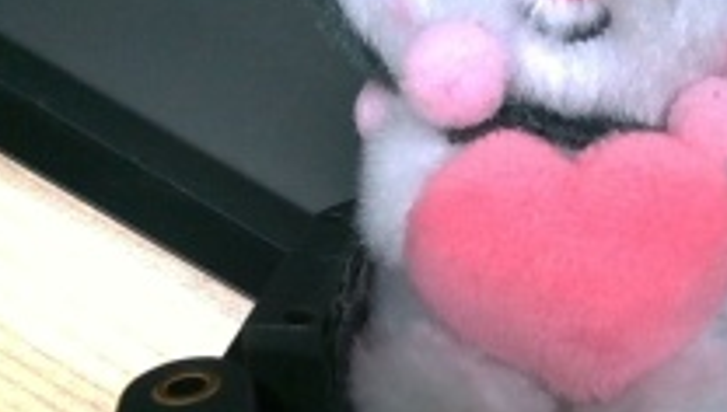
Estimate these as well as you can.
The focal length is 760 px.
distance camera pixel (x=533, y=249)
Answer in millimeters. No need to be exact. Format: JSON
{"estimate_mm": 62}
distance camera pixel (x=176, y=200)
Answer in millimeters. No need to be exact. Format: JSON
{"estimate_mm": 138}
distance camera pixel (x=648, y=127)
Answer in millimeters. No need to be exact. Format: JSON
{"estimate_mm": 62}
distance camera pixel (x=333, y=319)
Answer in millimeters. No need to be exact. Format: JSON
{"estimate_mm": 78}
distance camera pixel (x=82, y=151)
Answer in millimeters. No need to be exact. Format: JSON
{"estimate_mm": 139}
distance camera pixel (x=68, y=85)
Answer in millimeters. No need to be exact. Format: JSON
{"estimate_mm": 149}
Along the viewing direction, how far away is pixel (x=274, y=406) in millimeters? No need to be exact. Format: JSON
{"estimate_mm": 75}
